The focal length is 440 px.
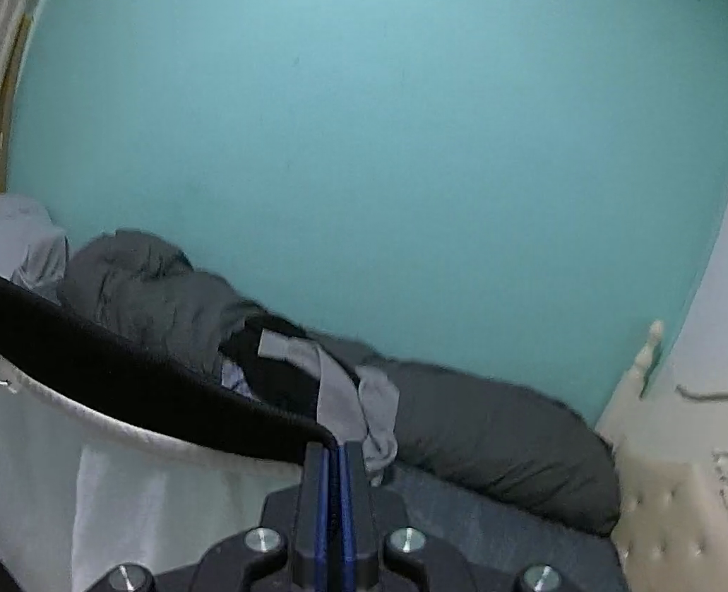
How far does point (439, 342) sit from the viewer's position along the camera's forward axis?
1.461 meters

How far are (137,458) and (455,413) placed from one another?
1119 millimetres

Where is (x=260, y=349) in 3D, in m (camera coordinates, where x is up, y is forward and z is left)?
(-0.138, 1.113, 0.271)

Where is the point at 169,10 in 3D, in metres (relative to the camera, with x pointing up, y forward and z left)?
(1.100, 1.259, 0.693)

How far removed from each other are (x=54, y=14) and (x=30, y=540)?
214.7 centimetres

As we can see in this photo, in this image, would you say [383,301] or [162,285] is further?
[383,301]

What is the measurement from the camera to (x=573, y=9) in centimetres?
115.0

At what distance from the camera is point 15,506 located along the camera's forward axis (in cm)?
11.4

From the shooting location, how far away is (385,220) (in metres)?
1.399

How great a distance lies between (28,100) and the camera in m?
1.351

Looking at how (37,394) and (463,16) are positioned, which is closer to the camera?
(37,394)

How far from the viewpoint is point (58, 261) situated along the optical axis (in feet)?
4.453

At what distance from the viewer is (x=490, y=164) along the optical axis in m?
1.329

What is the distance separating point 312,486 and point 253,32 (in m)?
1.573

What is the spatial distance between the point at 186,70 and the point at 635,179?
160.6cm

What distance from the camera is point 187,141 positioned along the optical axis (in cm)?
138.2

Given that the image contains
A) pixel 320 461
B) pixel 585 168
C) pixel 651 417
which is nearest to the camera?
pixel 320 461

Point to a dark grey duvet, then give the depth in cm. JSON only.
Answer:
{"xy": [473, 424], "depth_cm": 113.9}
